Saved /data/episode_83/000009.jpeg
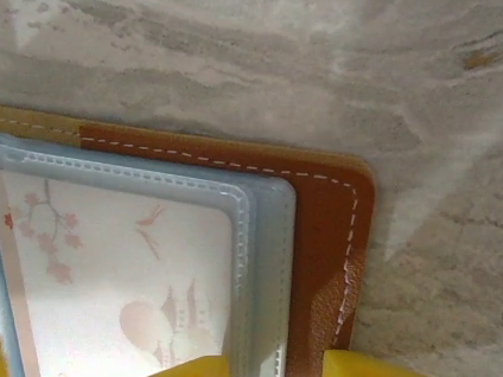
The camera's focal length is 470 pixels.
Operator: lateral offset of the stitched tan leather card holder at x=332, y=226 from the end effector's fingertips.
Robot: 0.010 m to the right
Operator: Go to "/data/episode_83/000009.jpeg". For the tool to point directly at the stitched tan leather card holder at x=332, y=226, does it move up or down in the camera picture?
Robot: up
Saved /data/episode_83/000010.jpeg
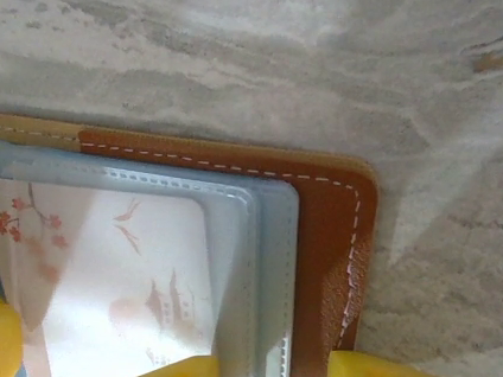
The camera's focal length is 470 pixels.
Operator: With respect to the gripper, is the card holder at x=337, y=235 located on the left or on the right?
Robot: right
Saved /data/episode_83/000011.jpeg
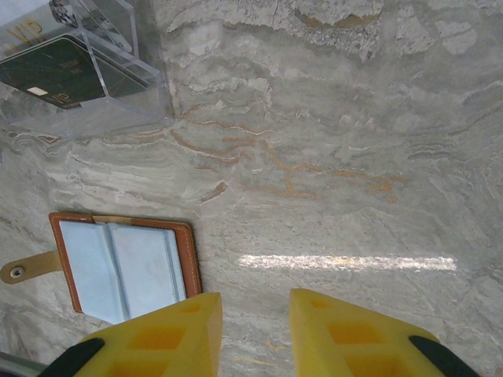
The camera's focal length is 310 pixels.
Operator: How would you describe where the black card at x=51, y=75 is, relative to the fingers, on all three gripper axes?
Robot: 0.121 m to the left / 0.056 m up / 0.124 m forward
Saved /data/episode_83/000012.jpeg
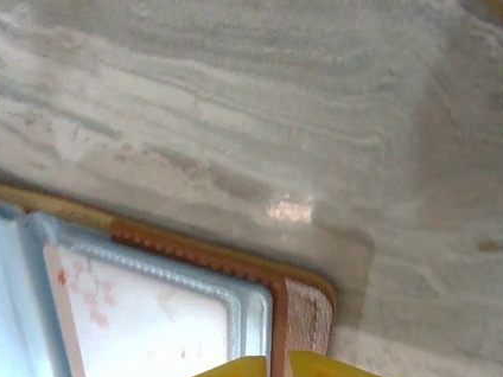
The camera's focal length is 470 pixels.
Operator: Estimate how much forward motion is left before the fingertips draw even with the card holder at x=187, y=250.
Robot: about 0.023 m
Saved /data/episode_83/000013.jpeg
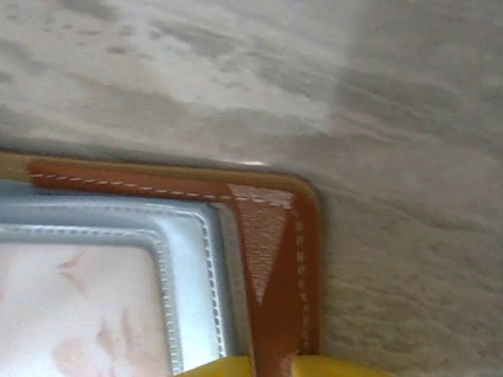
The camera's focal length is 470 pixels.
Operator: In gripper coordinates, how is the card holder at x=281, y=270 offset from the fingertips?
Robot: 0.001 m to the right / 0.026 m up / 0.002 m back
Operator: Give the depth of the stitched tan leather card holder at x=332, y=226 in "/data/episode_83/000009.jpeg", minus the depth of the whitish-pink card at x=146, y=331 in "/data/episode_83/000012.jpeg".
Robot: -0.036 m
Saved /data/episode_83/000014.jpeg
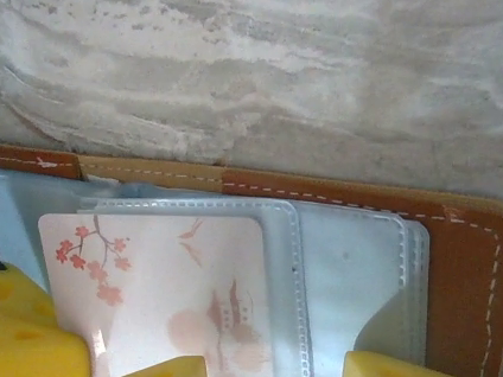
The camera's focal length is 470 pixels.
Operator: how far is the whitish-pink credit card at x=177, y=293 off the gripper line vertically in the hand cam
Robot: 0.008 m up
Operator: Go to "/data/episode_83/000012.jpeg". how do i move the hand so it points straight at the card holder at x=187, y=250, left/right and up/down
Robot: 0.020 m to the left / 0.015 m up
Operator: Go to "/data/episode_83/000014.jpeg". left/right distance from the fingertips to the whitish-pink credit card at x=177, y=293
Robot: 0.022 m to the left
